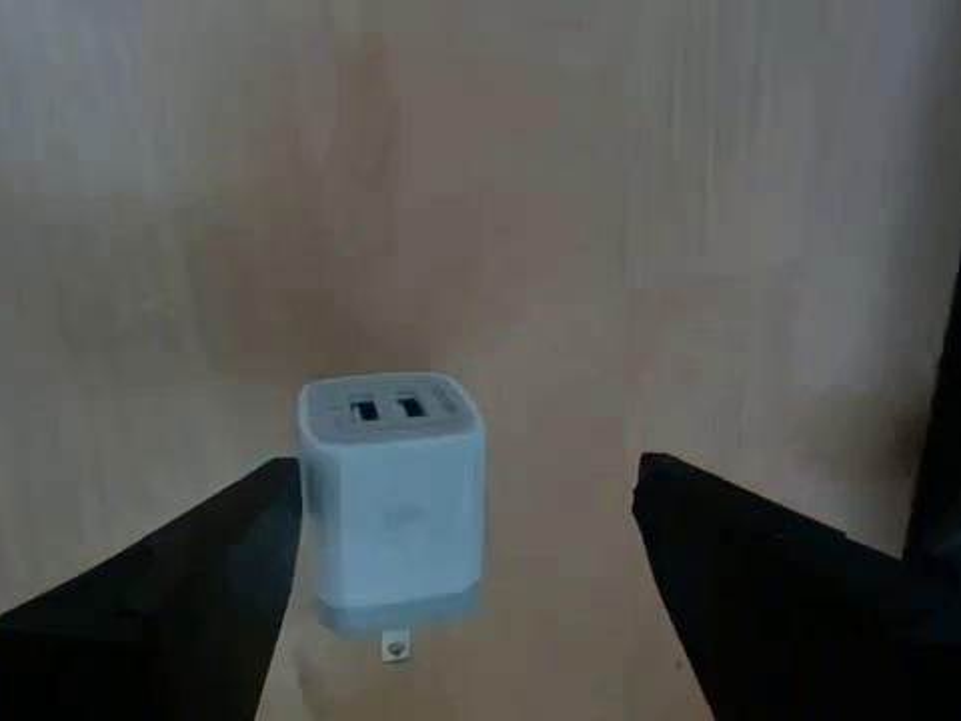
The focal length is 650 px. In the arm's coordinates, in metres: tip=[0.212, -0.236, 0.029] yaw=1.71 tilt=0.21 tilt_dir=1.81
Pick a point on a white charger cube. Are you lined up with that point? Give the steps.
White charger cube: at (395, 503)
Spot straight below the gripper: (464, 469)
Gap right in the image ≈ -0.012 m
Gap up in the image ≈ -0.004 m
Image right, in the arm's axes = (cos(yaw), sin(yaw)) = (cos(1.71), sin(1.71)) = (-0.139, 0.990)
Image up, in the arm's axes = (-sin(yaw), cos(yaw)) = (-0.990, -0.139)
Move = gap right × image right + gap up × image up = -0.012 × (-0.139, 0.990) + (-0.004) × (-0.990, -0.139) = (0.006, -0.011) m
Goal = tip + move = (0.212, -0.236) + (0.006, -0.011) = (0.218, -0.247) m
Distance to move = √(0.006² + (-0.011)²) = 0.013 m
Lined up (within 0.02 m)? 0.013 < 0.02, so yes
